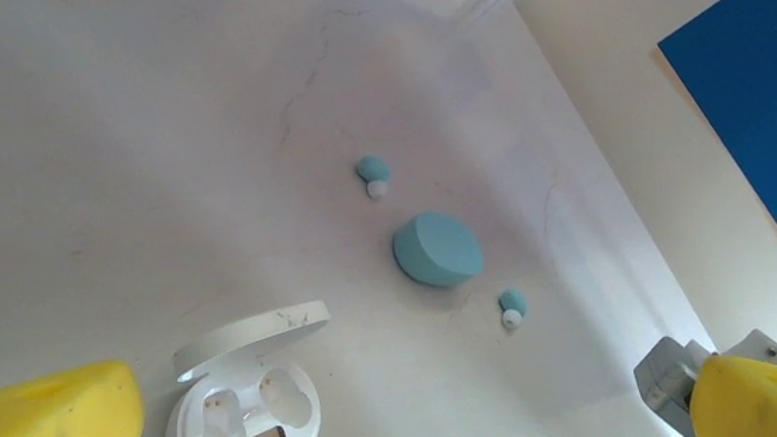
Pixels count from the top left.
Side offset from my fingertips to the closed pale blue case located at column 438, row 250? (Unit: cm) Answer in JSON. Positive means right.
Answer:
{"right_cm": 1.6}
You're looking through the wrist camera. How would you move to aim straight at the white charging case located at column 244, row 415? (Unit: cm) Answer in JSON. Use signs: + is right and up.
Answer:
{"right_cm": -6.0, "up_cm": -8.8}
Camera distance of the closed pale blue case located at column 438, row 250? (Unit: cm) Answer in JSON.
Answer:
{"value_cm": 32.2}
how much further does the gripper need to advance to be level with the white charging case located at column 244, row 415
(Unit: cm) Answer in JSON.
Answer:
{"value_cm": 7.1}
